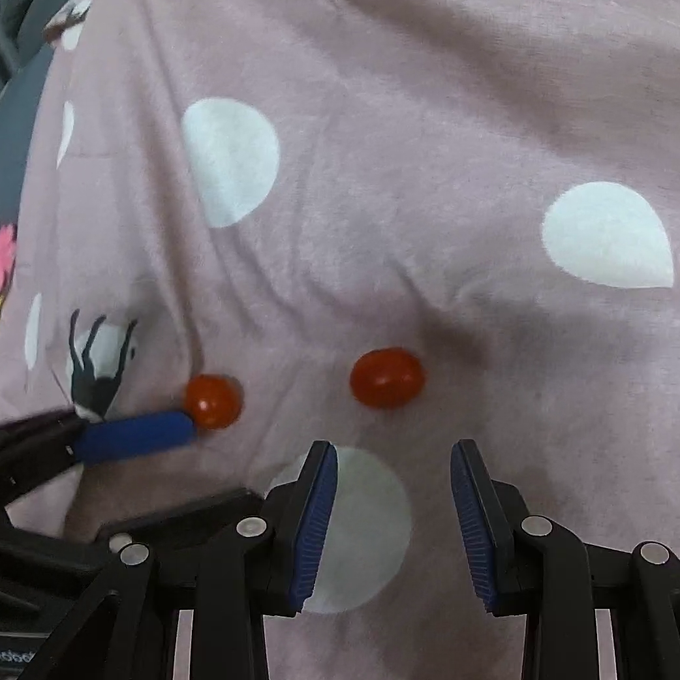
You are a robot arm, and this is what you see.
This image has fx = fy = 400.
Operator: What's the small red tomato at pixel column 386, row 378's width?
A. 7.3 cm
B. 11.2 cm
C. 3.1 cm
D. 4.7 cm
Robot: C
